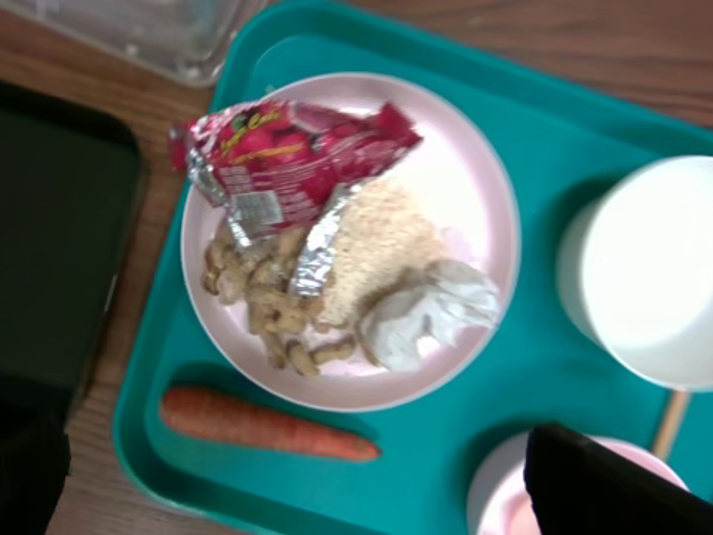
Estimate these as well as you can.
The white bowl @ (x=664, y=253) lies roughly 29.6 centimetres from the fingertips.
